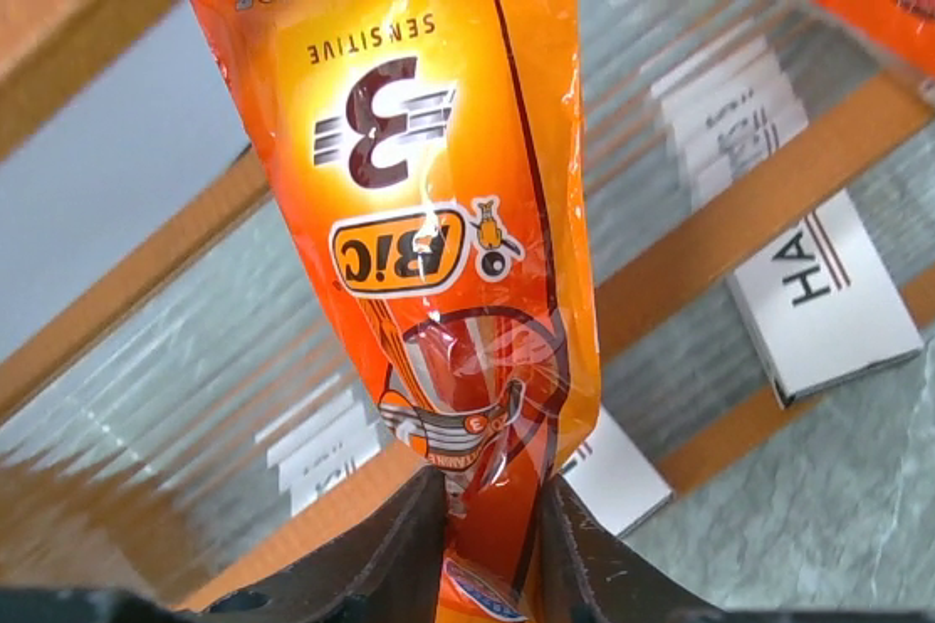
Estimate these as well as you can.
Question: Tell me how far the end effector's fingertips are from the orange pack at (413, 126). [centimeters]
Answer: 7.8 cm.

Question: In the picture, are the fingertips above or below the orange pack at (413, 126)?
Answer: Below.

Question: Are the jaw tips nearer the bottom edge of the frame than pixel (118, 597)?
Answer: No.

